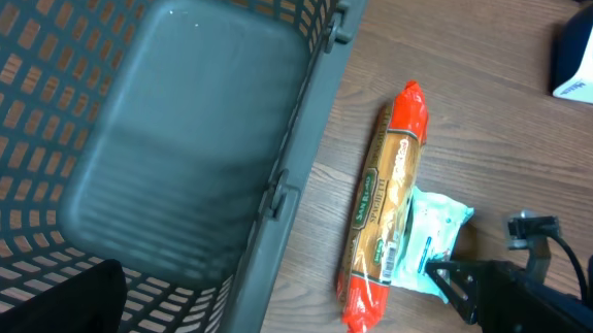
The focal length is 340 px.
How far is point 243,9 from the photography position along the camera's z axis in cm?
45.0

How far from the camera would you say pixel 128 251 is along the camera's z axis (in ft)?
1.346

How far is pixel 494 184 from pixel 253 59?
1.234 feet

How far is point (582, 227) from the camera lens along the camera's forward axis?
46.4 centimetres

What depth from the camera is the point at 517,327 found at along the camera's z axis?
3.09 inches

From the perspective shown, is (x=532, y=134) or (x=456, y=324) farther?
(x=532, y=134)

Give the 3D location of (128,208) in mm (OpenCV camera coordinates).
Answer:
(-210, 53, 417)

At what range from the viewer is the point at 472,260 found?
1.478 ft

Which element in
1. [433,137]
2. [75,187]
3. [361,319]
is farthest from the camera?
[433,137]

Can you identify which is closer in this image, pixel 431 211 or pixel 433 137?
pixel 431 211

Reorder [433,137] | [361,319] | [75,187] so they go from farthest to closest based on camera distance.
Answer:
[433,137]
[75,187]
[361,319]

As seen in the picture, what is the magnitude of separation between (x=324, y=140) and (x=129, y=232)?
276 mm

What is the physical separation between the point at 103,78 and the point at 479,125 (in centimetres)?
50.4

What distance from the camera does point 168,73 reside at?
442 millimetres

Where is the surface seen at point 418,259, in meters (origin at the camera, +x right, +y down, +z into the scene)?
(0.151, 0.115, 0.415)

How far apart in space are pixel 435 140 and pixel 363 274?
21.8cm

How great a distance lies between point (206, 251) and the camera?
0.414 meters

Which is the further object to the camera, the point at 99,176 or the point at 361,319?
the point at 99,176

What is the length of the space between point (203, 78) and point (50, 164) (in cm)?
20.2

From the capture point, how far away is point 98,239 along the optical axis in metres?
0.410

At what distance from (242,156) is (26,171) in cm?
22.4

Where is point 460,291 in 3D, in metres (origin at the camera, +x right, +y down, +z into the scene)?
(0.197, 0.150, 0.401)

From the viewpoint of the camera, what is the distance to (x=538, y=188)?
468 mm
